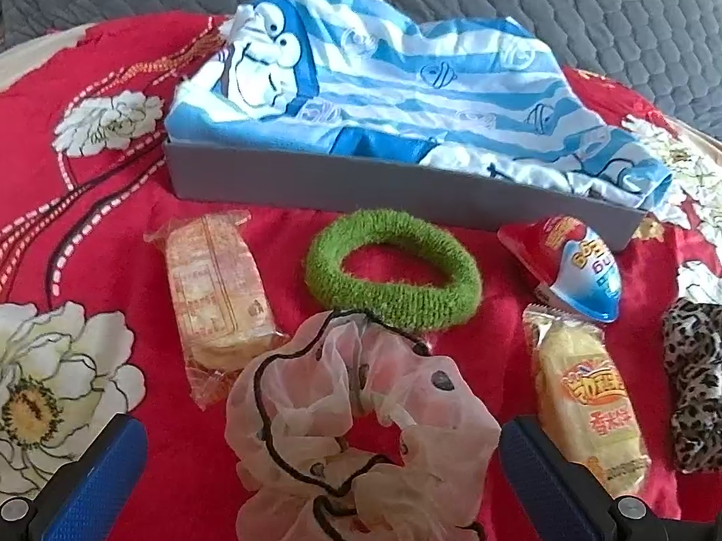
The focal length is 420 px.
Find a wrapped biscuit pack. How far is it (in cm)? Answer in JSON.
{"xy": [217, 298], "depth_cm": 16.7}
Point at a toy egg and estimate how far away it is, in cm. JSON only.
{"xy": [579, 268], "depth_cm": 18.1}
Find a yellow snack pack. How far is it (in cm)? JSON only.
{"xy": [590, 409], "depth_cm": 13.7}
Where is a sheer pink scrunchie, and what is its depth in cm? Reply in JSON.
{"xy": [361, 462], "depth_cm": 12.2}
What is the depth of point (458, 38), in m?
0.325
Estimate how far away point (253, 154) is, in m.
0.214
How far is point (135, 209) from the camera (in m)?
0.228
